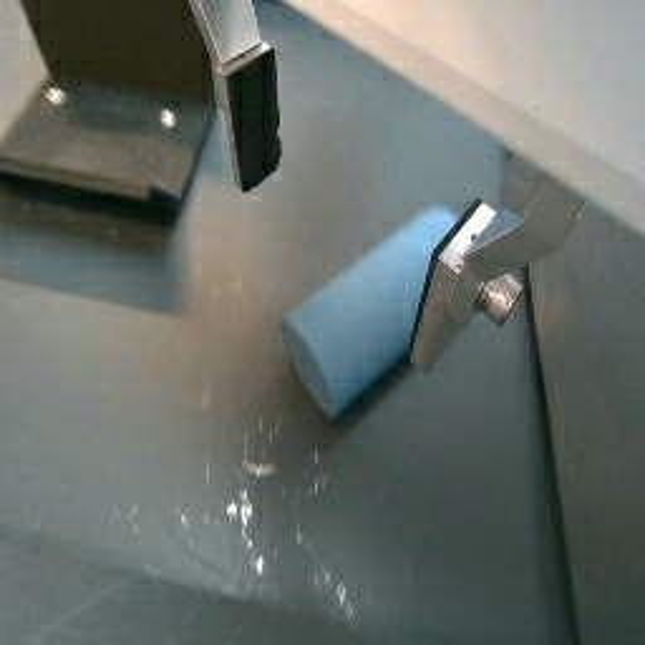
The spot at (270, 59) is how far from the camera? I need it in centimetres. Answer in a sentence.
The distance from the camera to the spot at (270, 59) is 14.9 cm.
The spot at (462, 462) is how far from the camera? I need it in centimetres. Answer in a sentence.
The distance from the camera to the spot at (462, 462) is 18.0 cm.
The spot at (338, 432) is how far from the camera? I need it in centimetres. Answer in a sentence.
The distance from the camera to the spot at (338, 432) is 18.3 cm.
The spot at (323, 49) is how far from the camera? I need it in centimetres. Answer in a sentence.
The distance from the camera to the spot at (323, 49) is 31.8 cm.
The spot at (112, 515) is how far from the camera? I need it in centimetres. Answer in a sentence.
The distance from the camera to the spot at (112, 515) is 16.1 cm.
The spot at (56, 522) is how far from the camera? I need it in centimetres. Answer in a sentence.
The distance from the camera to the spot at (56, 522) is 15.9 cm.
